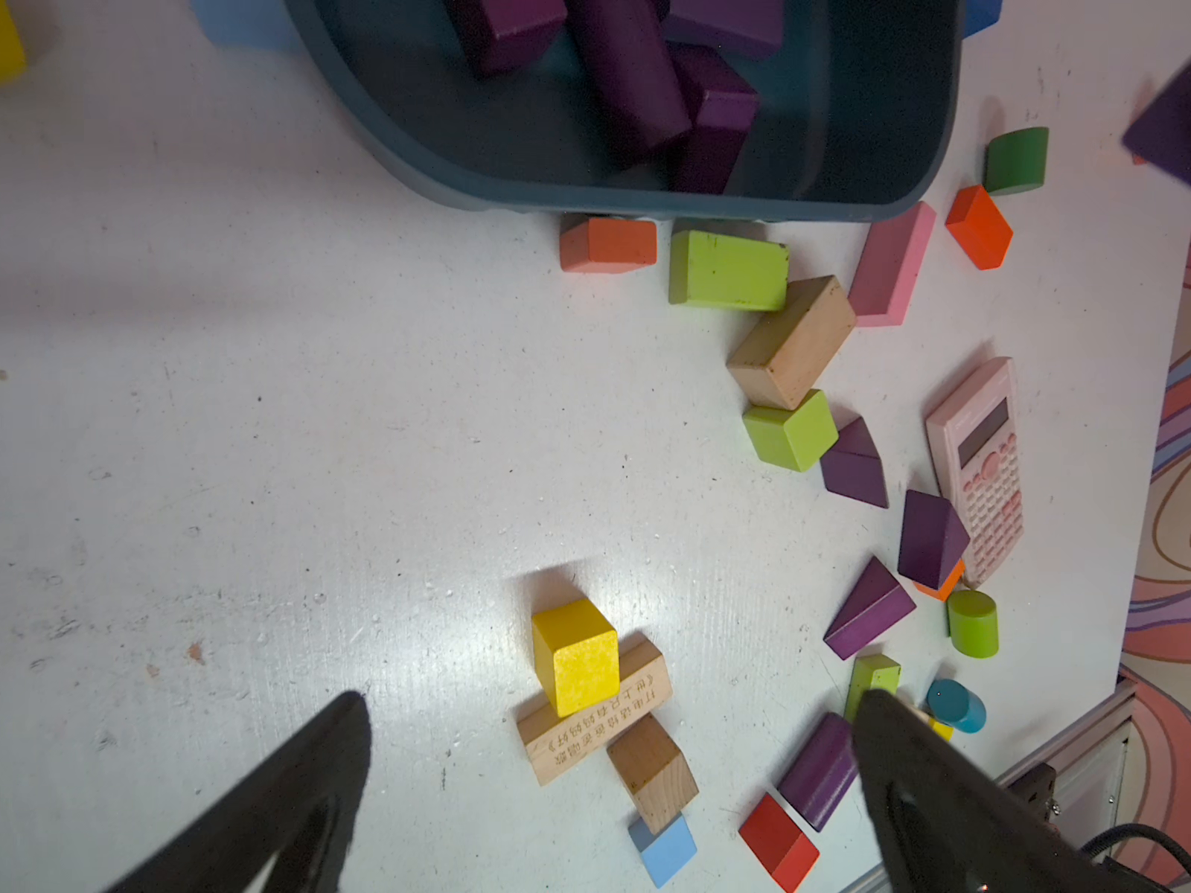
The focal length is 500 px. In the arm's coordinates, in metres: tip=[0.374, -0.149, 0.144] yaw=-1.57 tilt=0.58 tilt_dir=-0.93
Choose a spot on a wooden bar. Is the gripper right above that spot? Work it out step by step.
Wooden bar: at (598, 726)
Spot straight below the gripper: (468, 531)
Error right in the picture ≈ 0.052 m
Error up in the picture ≈ -0.093 m
Picture right, in the arm's axes = (cos(yaw), sin(yaw)) = (cos(-1.57), sin(-1.57)) = (0.001, -1.000)
Picture up, in the arm's axes = (-sin(yaw), cos(yaw)) = (1.000, 0.001)
Move = error right × picture right + error up × picture up = 0.052 × (0.001, -1.000) + (-0.093) × (1.000, 0.001) = (-0.093, -0.052) m
Target = tip + move = (0.374, -0.149) + (-0.093, -0.052) = (0.281, -0.201) m
Length of the move = √((-0.093)² + (-0.052)²) = 0.107 m
Lined up (within 0.02 m)? 0.107 ≥ 0.02, so no
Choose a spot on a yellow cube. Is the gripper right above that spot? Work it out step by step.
Yellow cube: at (573, 657)
Spot straight below the gripper: (468, 531)
Error right in the picture ≈ 0.034 m
Error up in the picture ≈ -0.047 m
Picture right, in the arm's axes = (cos(yaw), sin(yaw)) = (cos(-1.57), sin(-1.57)) = (0.001, -1.000)
Picture up, in the arm's axes = (-sin(yaw), cos(yaw)) = (1.000, 0.001)
Move = error right × picture right + error up × picture up = 0.034 × (0.001, -1.000) + (-0.047) × (1.000, 0.001) = (-0.047, -0.034) m
Target = tip + move = (0.374, -0.149) + (-0.047, -0.034) = (0.327, -0.183) m
Length of the move = √((-0.047)² + (-0.034)²) = 0.058 m
Lined up (within 0.02 m)? 0.058 ≥ 0.02, so no
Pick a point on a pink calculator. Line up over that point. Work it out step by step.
Pink calculator: at (981, 463)
Spot straight below the gripper: (468, 531)
Error right in the picture ≈ 0.343 m
Error up in the picture ≈ -0.002 m
Picture right, in the arm's axes = (cos(yaw), sin(yaw)) = (cos(-1.57), sin(-1.57)) = (0.001, -1.000)
Picture up, in the arm's axes = (-sin(yaw), cos(yaw)) = (1.000, 0.001)
Move = error right × picture right + error up × picture up = 0.343 × (0.001, -1.000) + (-0.002) × (1.000, 0.001) = (-0.002, -0.343) m
Target = tip + move = (0.374, -0.149) + (-0.002, -0.343) = (0.372, -0.492) m
Length of the move = √((-0.002)² + (-0.343)²) = 0.343 m
Lined up already (within 0.02 m)? 0.343 ≥ 0.02, so no
